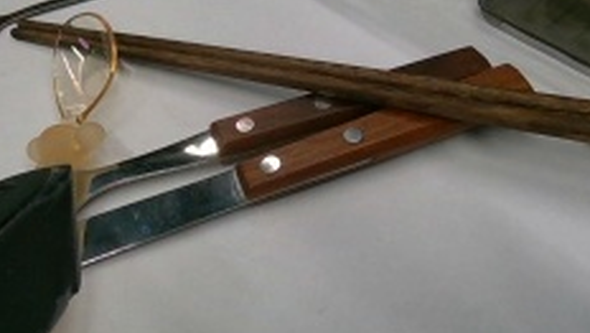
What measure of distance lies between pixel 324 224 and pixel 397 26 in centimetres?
9.5

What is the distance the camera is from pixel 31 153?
17.1cm

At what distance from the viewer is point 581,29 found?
0.189m

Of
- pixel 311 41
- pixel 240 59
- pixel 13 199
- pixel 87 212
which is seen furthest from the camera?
pixel 311 41

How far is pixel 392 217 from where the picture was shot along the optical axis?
6.41 inches

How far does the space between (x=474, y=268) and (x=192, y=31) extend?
138 millimetres

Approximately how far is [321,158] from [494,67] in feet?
0.222

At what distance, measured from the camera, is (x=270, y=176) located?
6.33 inches

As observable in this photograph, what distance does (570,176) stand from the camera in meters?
0.170

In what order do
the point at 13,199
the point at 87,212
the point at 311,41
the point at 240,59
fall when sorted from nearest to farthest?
the point at 13,199 → the point at 87,212 → the point at 240,59 → the point at 311,41

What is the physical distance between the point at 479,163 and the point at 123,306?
0.370ft

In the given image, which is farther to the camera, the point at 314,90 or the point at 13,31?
the point at 13,31

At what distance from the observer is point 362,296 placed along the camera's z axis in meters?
0.148

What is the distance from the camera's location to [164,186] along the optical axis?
0.564ft

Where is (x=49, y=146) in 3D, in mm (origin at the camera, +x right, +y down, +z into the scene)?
(-75, -6, 168)

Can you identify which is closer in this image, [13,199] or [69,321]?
[13,199]

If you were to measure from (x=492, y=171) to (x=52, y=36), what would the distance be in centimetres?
17.0

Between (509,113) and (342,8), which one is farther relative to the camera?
(342,8)

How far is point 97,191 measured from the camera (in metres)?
0.170

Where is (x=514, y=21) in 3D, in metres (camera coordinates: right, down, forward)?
(0.083, -0.055, 0.207)

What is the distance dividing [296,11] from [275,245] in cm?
10.8

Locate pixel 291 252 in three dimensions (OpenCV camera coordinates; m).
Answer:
(-0.001, 0.024, 0.156)

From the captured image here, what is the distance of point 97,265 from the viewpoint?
156 mm
